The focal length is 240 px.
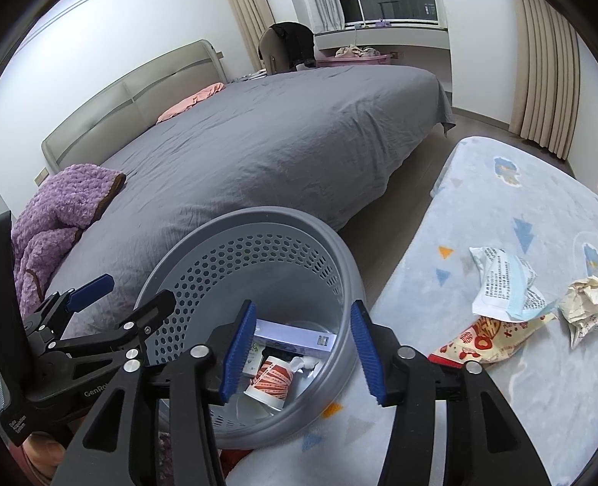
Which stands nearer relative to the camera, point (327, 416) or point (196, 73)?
point (327, 416)

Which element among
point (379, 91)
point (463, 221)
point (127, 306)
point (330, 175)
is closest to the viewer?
point (463, 221)

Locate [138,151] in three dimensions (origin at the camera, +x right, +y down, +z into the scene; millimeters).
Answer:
(-845, -488, 958)

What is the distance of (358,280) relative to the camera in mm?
184

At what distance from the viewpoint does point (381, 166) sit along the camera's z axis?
24.17 inches

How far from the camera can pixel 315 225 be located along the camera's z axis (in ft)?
0.774

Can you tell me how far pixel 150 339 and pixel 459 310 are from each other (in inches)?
13.12

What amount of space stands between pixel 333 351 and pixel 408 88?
853 mm

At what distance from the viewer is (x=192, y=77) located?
5.447 feet

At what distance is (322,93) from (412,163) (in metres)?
0.707

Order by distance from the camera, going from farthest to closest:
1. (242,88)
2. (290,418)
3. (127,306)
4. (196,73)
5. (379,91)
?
(196,73), (242,88), (379,91), (127,306), (290,418)

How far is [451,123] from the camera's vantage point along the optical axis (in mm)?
838

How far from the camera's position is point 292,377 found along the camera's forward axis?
349 millimetres

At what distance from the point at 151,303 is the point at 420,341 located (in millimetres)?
197

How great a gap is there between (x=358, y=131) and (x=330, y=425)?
567 millimetres

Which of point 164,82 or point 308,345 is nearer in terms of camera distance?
point 308,345

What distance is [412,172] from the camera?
1.033 metres

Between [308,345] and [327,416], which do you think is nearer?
[327,416]

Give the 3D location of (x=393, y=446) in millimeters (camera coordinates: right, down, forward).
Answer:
(23, 49, 37)

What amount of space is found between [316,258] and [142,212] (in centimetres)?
33.6

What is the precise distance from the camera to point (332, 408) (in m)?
0.139

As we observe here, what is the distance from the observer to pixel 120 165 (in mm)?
936

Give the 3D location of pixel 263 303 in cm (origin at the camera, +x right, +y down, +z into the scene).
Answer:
(-6.1, 10.3, 39.5)
